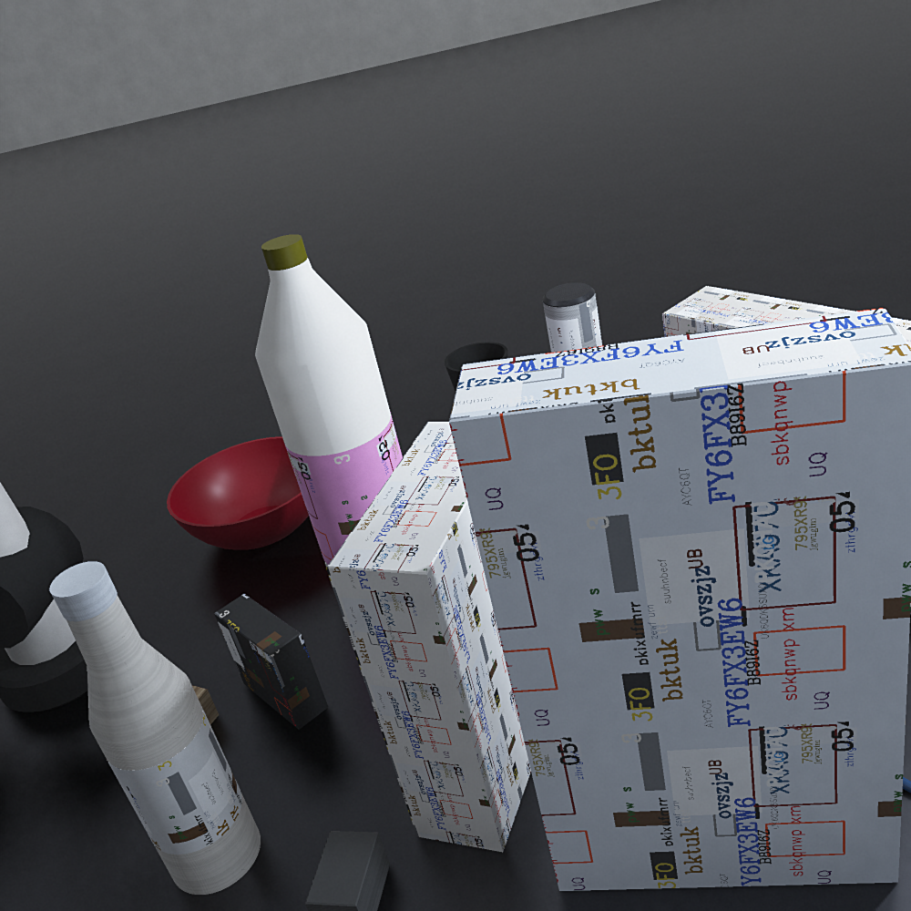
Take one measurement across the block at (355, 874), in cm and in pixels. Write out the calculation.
Real span ≈ 4.1 cm
Edge pixels: (318, 865), (383, 882)
Apparent span = √((383 - 318)² + (882 - 865)²) = 67 px
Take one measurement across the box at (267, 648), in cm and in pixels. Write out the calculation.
Real span ≈ 10.7 cm
Edge pixels: (245, 595), (301, 727)
Apparent span = √((301 - 245)² + (727 - 595)²) = 143 px
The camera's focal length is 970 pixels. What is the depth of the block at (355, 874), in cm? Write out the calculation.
Distance from the camera = focal length × real span / apparent span = 970 × 4.1 / 67 = 59.4 cm
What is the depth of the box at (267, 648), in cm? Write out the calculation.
Distance from the camera = focal length × real span / apparent span = 970 × 10.7 / 143 = 72.6 cm
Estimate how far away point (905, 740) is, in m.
0.60
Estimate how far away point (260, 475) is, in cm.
101.2
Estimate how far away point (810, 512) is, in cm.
41.0
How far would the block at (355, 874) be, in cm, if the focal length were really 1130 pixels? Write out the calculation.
Distance from the camera = focal length × real span / apparent span = 1130 × 4.1 / 67 = 69.1 cm
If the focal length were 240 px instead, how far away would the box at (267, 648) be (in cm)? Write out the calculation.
Distance from the camera = focal length × real span / apparent span = 240 × 10.7 / 143 = 18.0 cm
